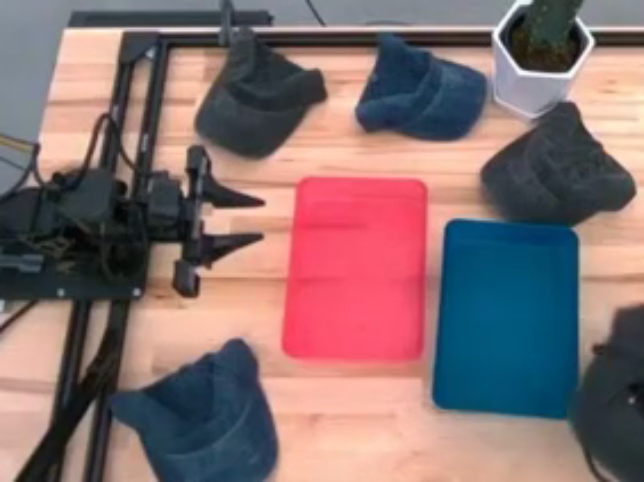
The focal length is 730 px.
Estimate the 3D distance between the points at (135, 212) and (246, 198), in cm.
12.9
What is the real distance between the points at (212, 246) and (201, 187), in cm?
8.2
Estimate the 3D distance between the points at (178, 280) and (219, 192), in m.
0.118
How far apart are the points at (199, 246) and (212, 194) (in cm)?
6.9
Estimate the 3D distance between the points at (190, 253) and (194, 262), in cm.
1.3
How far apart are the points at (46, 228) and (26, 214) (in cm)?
3.4
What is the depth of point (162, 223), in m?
0.816
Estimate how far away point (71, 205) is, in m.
0.780
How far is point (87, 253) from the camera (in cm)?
90.1
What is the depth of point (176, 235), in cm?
84.2
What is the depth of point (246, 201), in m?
0.884
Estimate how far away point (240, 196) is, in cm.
88.5
